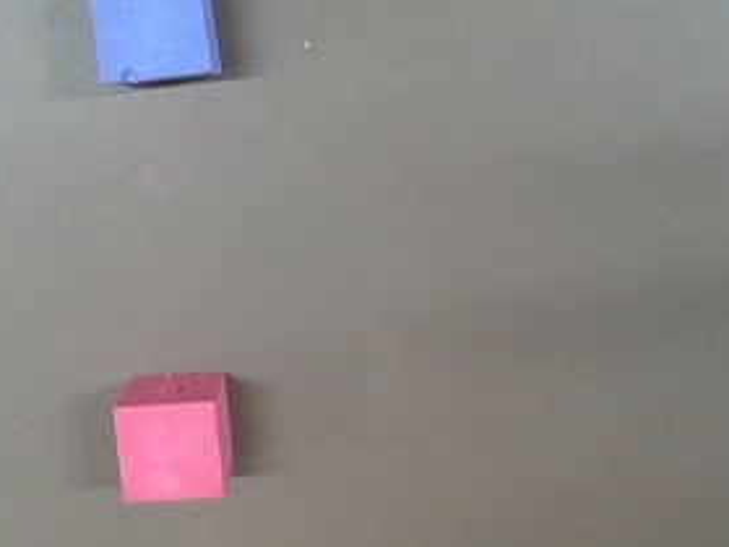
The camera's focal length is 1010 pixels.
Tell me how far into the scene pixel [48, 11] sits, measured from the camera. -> About 58.6 cm.
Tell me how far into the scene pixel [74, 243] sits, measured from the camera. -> About 61.1 cm.
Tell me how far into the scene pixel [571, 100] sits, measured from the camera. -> About 61.0 cm.
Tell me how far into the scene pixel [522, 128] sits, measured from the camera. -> About 61.2 cm.
